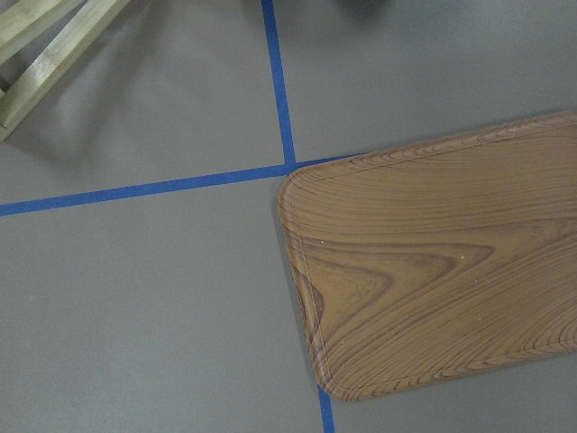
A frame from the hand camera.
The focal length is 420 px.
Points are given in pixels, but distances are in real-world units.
spatial distance point (126, 35) to point (337, 95): 20 centimetres
Distance (point (140, 81), point (178, 324)): 22 centimetres
point (126, 35) z-depth: 38 centimetres
point (140, 81) depth (from camera): 38 centimetres
point (178, 324) camera distance: 39 centimetres
sensor-to-point (440, 216) distance: 38 centimetres
true distance point (440, 216) to point (73, 175): 34 centimetres
